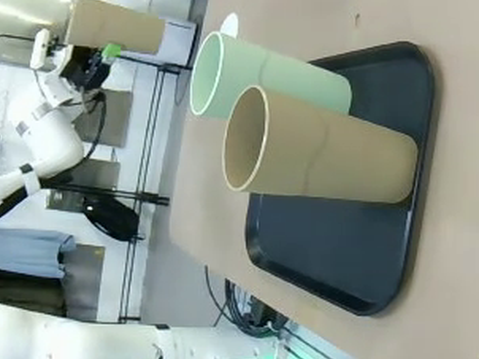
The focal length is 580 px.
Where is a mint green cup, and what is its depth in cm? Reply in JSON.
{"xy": [232, 65], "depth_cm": 52.8}
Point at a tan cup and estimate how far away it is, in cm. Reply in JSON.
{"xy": [295, 148], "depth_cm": 43.0}
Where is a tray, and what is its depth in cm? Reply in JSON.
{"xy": [337, 248], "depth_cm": 60.6}
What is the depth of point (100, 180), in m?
4.10
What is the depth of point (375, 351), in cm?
53.1
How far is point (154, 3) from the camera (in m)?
4.00
